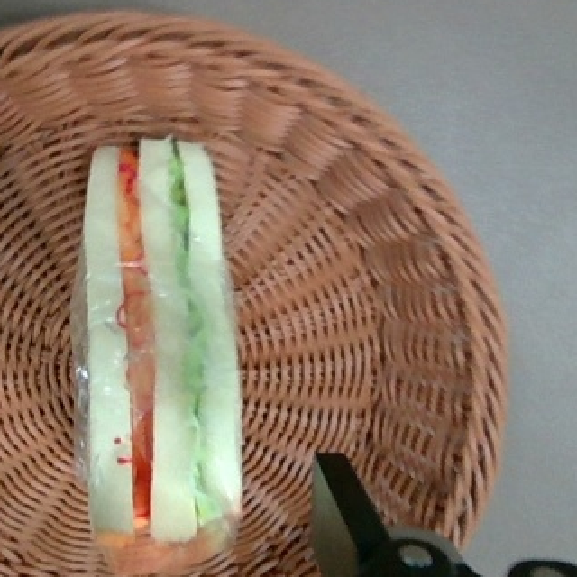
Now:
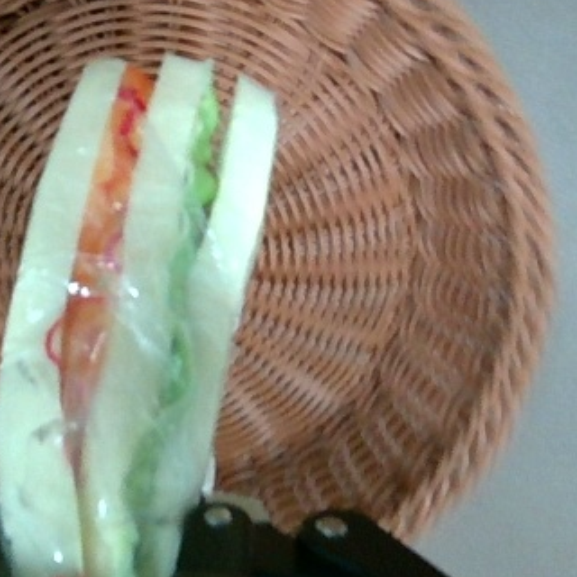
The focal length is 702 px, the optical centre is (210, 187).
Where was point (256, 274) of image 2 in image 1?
[242, 365]
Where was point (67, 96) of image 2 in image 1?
[40, 232]
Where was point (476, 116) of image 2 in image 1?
[404, 186]
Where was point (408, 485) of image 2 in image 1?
hidden
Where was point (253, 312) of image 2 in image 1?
[246, 401]
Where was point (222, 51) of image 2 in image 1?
hidden
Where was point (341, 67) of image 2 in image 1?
[279, 165]
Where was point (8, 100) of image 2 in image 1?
out of view
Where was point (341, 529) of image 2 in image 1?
on the gripper
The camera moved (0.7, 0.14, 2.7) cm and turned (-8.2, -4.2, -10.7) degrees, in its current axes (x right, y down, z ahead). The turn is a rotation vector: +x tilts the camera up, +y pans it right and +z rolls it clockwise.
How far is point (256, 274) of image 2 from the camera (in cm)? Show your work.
In image 1: (242, 365)
Lens distortion: small
With the camera's turn undone = (242, 365) rotated by (8.2, 4.2, 10.7) degrees = (268, 270)
Parallax in x = 268 - 256 = 12 px
Pixels from centre = 268 - 210 = 58 px
Depth = (focal length · move right - pixels from centre · move ahead) / parallax = (702 · 0.7 - 58 · 2.7) / 12 = (491.4 - 156.6) / 12 = 334.8 / 12 = 27.9 cm
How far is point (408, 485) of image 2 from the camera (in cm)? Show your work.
In image 1: hidden, so can't triangulate
Depth by eye ≈ 26.8 cm
